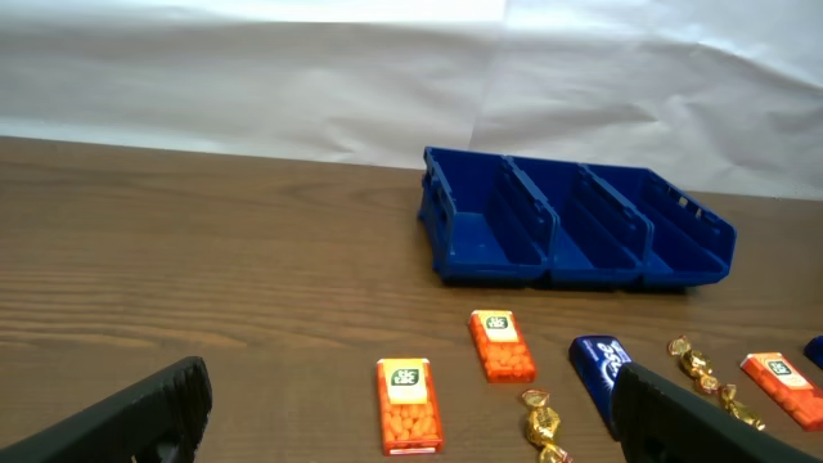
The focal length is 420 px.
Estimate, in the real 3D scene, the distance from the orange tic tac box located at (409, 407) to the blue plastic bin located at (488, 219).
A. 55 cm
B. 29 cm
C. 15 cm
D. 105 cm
B. 29 cm
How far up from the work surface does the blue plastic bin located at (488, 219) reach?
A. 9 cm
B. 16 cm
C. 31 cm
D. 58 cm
A. 9 cm
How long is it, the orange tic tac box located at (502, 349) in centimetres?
6 cm.
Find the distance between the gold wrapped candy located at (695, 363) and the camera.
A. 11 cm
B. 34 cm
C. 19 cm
B. 34 cm
